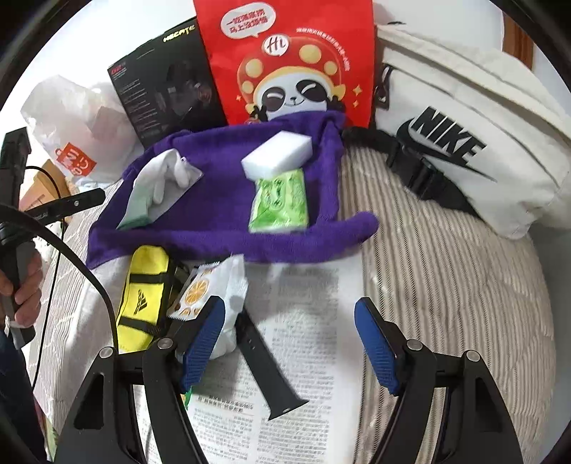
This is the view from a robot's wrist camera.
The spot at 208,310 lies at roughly 9.5 centimeters from the camera.
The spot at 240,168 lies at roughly 28.5 centimeters from the camera.
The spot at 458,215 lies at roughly 20.7 centimeters from the camera.
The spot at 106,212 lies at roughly 24.4 centimeters from the camera.
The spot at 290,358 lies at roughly 15.3 centimeters from the camera.
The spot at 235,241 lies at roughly 18.2 centimeters from the camera.
